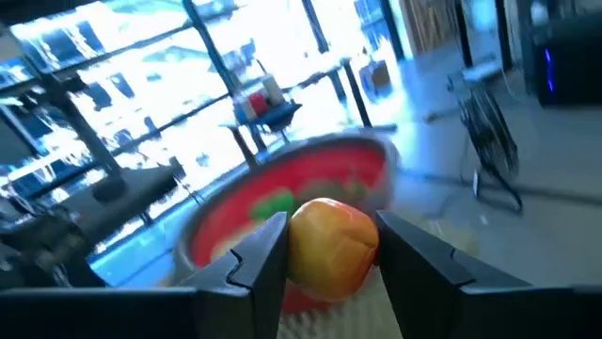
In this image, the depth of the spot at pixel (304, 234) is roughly 3.6 inches.
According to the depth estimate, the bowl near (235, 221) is 12.2 inches from the camera.
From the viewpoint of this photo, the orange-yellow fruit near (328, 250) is 3.4 inches away.
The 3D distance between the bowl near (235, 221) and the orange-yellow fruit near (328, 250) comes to 9.4 inches.
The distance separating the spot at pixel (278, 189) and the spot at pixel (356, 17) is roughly 181.1 inches.
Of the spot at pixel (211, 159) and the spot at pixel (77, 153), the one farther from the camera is the spot at pixel (211, 159).
